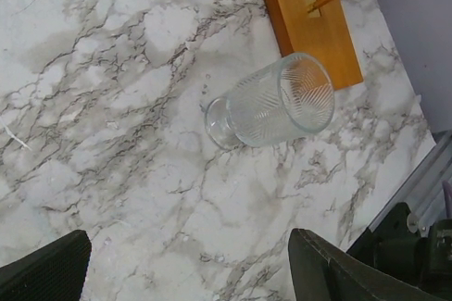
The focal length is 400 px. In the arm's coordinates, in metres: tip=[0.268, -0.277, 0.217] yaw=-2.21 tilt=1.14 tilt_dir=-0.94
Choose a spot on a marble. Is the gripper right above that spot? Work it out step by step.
Marble: at (17, 76)
Going straight down, the gripper lands at: (54, 249)
Error right in the image ≈ -0.039 m
Error up in the image ≈ 0.133 m
Image right, in the arm's axes = (cos(yaw), sin(yaw)) = (cos(-2.21), sin(-2.21)) = (-0.597, -0.803)
Image up, in the arm's axes = (-sin(yaw), cos(yaw)) = (0.803, -0.597)
Move = error right × image right + error up × image up = -0.039 × (-0.597, -0.803) + 0.133 × (0.803, -0.597) = (0.130, -0.048) m
New position = tip + move = (0.268, -0.277) + (0.130, -0.048) = (0.398, -0.325) m
Distance to move = √(0.130² + (-0.048)²) = 0.139 m
Lined up (within 0.02 m)? 0.139 ≥ 0.02, so no
